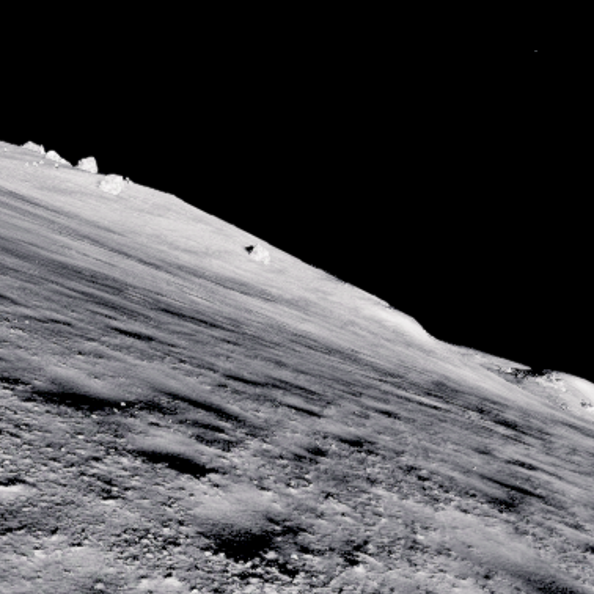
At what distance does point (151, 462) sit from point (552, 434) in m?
26.9

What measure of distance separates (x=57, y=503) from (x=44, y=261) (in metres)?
12.3

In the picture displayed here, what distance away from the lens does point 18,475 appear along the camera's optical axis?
270cm

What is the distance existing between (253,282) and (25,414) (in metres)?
55.5

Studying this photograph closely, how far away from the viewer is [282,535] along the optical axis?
11.1ft

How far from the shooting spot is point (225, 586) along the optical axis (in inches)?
99.6

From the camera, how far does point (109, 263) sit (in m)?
21.7

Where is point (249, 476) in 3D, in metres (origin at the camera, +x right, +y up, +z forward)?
(-0.42, -1.56, 4.18)

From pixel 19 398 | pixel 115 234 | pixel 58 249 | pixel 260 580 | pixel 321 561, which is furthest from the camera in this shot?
pixel 115 234

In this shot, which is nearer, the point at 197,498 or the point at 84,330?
the point at 197,498

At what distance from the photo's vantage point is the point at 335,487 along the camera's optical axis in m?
4.83

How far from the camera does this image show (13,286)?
8.14 metres

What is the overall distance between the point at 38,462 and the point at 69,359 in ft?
8.69

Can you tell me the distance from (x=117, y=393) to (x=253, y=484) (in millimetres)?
1797

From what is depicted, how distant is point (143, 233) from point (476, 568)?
59776 mm

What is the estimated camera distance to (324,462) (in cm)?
550

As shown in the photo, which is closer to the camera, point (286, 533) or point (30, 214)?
point (286, 533)

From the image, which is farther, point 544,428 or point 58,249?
point 544,428

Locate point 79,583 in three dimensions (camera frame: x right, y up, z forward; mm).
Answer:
(-985, -1303, 2070)

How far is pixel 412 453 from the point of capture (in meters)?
7.94

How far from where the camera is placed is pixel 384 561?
3.66m

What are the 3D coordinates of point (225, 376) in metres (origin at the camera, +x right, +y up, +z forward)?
(-1.18, -1.31, 7.95)

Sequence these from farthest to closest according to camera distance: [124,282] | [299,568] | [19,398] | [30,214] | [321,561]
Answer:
[30,214] → [124,282] → [19,398] → [321,561] → [299,568]
